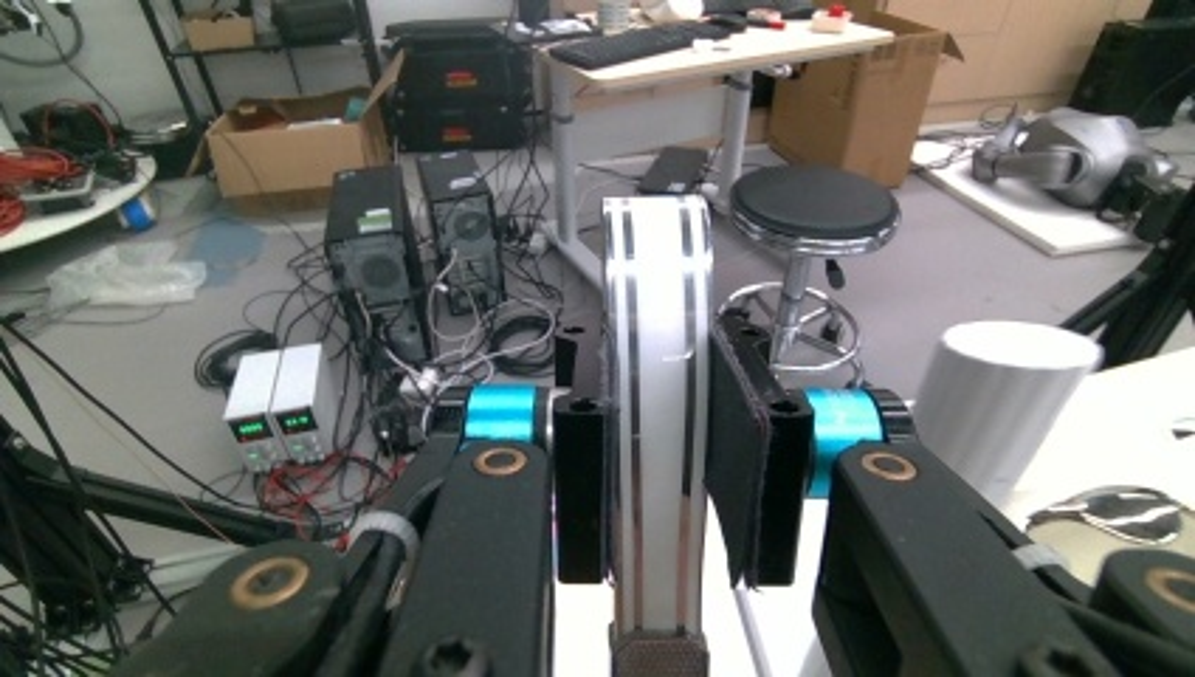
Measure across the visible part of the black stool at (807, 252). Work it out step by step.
Physical span ≈ 44.6 cm
Edge pixels: (790, 369), (820, 168)
Apparent span = √((820 − 790)² + (369 − 168)²) = 203 px
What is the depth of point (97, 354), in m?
1.626
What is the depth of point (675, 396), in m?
0.089
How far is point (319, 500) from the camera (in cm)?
119.5
